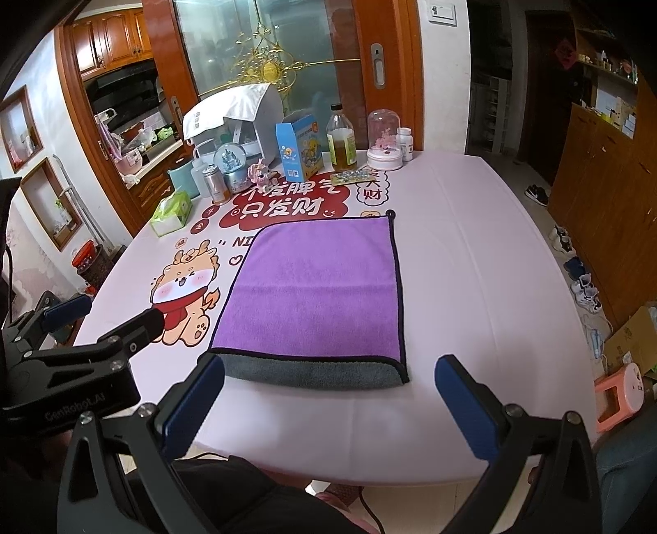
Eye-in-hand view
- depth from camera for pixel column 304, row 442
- Pixel column 304, row 442 sits about 25.9 centimeters away.
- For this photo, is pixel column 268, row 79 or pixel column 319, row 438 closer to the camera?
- The closer one is pixel column 319, row 438.
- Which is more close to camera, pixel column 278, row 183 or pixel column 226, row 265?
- Pixel column 226, row 265 sits closer.
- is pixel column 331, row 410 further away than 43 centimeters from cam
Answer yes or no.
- No
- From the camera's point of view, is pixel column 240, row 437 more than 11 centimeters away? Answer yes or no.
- Yes
